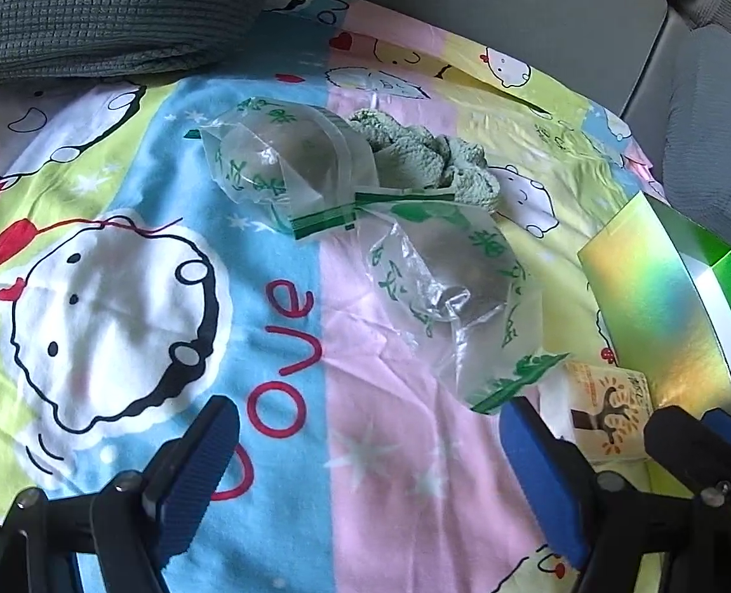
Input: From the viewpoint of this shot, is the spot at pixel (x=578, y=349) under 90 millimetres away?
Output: no
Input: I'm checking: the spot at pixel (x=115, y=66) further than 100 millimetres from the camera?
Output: yes
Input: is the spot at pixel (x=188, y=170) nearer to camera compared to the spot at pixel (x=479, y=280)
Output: no
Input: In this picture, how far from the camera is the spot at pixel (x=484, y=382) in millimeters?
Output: 147 millimetres
